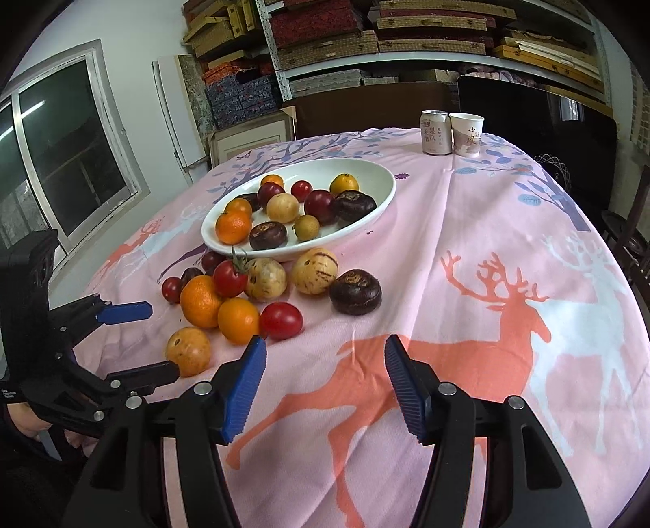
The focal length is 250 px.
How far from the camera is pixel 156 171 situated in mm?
1144

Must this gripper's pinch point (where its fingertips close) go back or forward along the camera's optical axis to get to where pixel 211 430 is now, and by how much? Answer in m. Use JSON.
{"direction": "back", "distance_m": 0.070}

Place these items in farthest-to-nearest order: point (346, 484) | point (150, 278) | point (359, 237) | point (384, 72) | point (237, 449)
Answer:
point (384, 72)
point (150, 278)
point (359, 237)
point (237, 449)
point (346, 484)

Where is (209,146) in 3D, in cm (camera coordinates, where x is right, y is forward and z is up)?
(-81.1, 142.0, 90.0)

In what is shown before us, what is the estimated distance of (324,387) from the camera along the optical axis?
0.494ft

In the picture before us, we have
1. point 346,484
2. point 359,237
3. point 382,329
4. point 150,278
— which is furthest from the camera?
point 150,278

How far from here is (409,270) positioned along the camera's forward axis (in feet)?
0.679

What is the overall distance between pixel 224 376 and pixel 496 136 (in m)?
0.746

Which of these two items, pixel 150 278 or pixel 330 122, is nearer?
pixel 150 278

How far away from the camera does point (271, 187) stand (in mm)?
315

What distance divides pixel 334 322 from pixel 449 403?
0.126 metres

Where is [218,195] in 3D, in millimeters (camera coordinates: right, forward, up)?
(-233, 483, 174)

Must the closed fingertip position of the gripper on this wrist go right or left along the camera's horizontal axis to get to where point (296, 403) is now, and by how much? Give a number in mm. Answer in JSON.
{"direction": "left", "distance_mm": 20}

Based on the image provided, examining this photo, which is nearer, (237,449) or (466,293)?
(237,449)

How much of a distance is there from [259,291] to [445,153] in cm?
44.9

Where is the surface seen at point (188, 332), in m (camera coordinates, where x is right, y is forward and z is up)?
(-0.109, 0.173, -0.044)

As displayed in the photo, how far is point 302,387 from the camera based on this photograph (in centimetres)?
15.3

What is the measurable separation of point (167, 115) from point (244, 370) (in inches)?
67.52

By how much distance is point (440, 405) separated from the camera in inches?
2.70

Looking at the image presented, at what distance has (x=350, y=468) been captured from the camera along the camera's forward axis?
10.5 cm

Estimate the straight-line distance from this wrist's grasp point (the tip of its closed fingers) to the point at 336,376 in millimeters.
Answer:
39

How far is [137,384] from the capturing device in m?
0.113

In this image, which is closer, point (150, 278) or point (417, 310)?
point (417, 310)

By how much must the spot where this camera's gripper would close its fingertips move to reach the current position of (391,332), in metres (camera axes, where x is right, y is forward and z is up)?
(0.044, 0.039, -0.002)

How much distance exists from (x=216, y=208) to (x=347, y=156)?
30.6cm

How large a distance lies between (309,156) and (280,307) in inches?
19.27

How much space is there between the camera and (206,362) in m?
0.173
